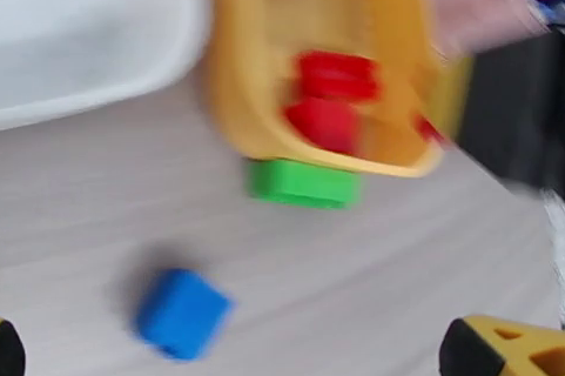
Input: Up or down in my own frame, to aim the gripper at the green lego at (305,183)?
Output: Down
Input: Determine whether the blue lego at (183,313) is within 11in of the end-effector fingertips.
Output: Yes
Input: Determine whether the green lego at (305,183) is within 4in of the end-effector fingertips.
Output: No
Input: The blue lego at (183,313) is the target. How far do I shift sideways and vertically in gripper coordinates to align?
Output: 0.7in left and 4.1in down
